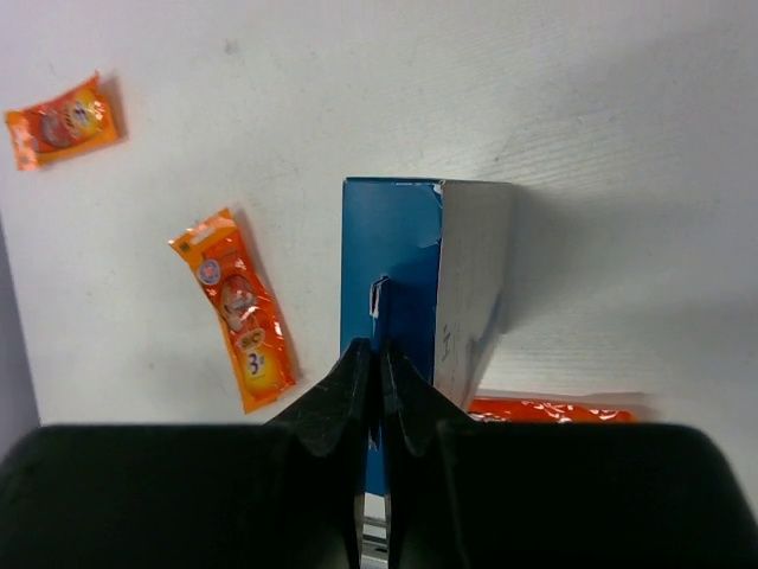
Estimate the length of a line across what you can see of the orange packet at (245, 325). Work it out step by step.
Actual size ≈ 17.7 cm
Edges: (200, 223), (276, 396)
Size in pixels = √((276 − 200)² + (396 − 223)²) = 189 px
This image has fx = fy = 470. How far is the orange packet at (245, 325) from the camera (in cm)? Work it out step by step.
Distance = focal length × actual size / size in pixels = 470 × 17.7 / 189 = 44.0 cm
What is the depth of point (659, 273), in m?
0.288
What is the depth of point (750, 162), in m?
0.260
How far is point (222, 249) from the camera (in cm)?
43.5
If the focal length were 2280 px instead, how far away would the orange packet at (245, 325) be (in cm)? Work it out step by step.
Distance = focal length × actual size / size in pixels = 2280 × 17.7 / 189 = 213.5 cm
